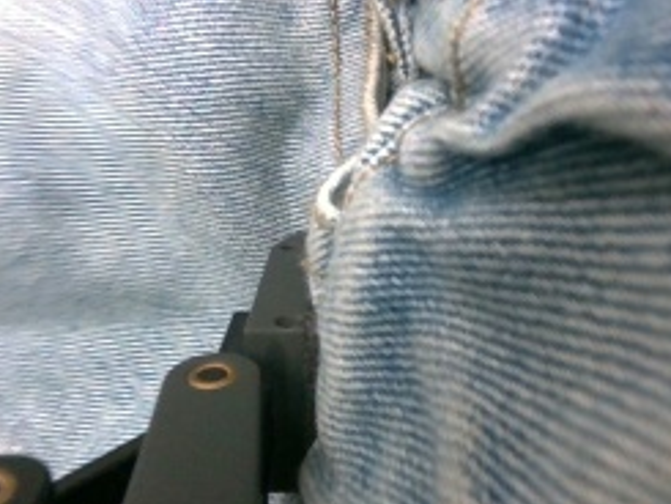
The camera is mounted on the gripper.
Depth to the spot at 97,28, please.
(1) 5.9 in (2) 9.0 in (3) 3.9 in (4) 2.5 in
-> (1)
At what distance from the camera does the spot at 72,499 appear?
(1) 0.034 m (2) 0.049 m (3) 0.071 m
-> (3)
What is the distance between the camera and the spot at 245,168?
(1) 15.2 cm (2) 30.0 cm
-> (1)
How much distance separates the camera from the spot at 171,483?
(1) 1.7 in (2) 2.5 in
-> (2)
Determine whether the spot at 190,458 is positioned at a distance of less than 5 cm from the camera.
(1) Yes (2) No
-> (2)
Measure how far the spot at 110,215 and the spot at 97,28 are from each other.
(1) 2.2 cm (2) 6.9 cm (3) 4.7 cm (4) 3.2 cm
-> (3)
